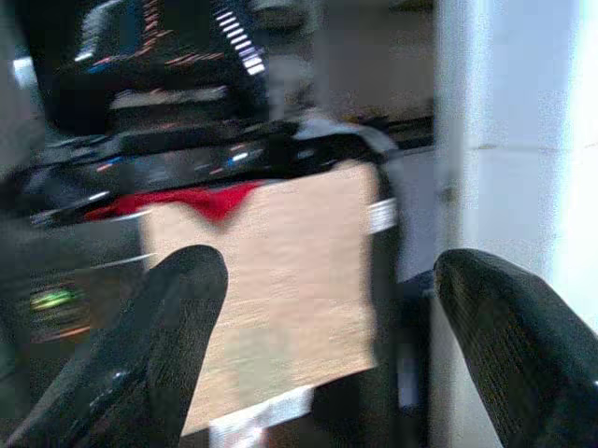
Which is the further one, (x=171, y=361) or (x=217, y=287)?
(x=217, y=287)

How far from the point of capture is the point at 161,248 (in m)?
0.383

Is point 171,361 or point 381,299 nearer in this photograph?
point 171,361

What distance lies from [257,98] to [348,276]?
0.408 meters

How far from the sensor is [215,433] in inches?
18.16

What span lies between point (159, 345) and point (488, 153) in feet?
1.676

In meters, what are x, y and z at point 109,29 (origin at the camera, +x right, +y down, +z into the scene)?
(-0.304, -0.308, 0.597)

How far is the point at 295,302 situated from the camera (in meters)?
0.451

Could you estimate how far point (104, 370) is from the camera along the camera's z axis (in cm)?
5.8

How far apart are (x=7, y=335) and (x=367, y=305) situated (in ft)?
1.282

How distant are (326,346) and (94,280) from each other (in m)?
0.277

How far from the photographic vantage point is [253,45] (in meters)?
0.700

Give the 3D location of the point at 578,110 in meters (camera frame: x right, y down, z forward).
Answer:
(0.275, -0.113, 0.377)

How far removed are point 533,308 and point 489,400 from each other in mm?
22

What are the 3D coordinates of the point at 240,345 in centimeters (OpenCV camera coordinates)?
(-7.2, 14.1, 44.1)

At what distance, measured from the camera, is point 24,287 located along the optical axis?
0.354 meters

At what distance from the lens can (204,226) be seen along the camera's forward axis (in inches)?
15.50

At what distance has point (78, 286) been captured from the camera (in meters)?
0.368

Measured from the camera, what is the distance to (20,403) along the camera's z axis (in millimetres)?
382

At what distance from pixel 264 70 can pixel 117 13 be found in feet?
0.832

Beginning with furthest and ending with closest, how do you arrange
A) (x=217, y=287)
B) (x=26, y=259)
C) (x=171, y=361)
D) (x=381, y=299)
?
(x=381, y=299) → (x=26, y=259) → (x=217, y=287) → (x=171, y=361)

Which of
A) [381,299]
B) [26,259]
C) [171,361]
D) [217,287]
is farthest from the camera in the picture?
[381,299]

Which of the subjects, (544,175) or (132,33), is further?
(132,33)
